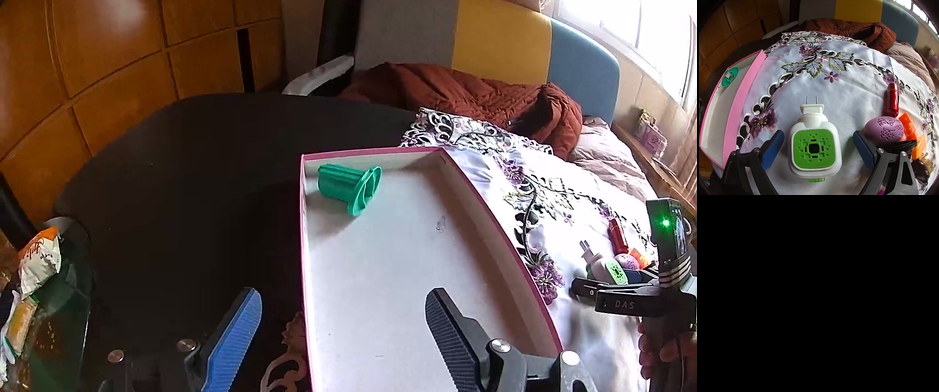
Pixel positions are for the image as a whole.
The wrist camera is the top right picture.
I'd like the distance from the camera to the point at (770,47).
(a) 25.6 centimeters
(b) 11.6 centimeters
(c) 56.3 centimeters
a
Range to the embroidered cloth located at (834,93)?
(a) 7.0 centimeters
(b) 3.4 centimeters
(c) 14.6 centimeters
c
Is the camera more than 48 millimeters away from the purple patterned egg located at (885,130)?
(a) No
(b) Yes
b
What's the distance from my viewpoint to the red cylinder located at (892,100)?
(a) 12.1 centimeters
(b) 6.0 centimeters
a
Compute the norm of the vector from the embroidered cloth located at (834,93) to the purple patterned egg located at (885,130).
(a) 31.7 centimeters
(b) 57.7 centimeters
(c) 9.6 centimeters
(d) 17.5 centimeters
c
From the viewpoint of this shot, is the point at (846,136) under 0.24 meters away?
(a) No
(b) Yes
b
